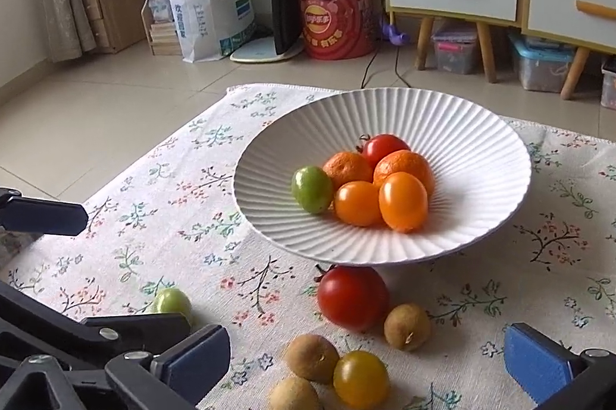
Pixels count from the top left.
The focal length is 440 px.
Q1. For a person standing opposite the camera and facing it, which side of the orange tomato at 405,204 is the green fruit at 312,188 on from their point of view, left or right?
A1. right

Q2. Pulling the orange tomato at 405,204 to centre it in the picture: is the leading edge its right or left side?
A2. left

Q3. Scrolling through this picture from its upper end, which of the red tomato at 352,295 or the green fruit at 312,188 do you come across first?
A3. the green fruit

